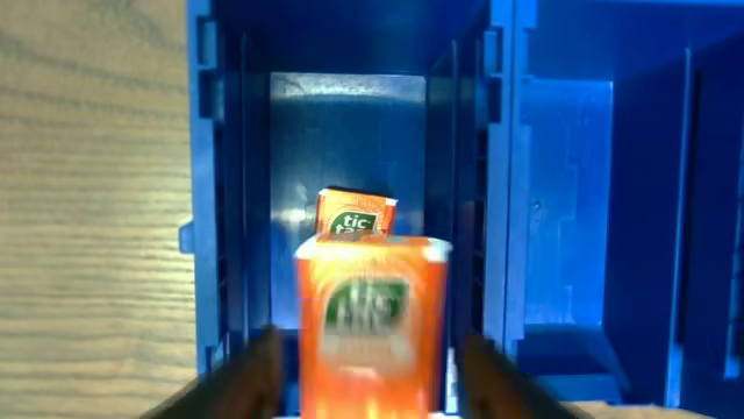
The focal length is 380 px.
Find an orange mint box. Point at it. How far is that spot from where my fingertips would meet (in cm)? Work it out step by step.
Where the fingertips would meet: at (365, 350), depth ≈ 9.6 cm
Orange mint box: at (352, 211), depth ≈ 17.6 cm
Ahead = object depth - fingertip depth = 17.6 - 9.6 = 8.0 cm
Right of the fingertips ≈ -0.6 cm
Down from the fingertips ≈ -3.5 cm
Straight-line distance = √(ahead² + right² + down²) = √(8.0² + (-0.6)² + (-3.5)²) = 8.8 cm
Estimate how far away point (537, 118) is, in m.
0.198
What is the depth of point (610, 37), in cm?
14.5
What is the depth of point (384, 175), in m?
0.195
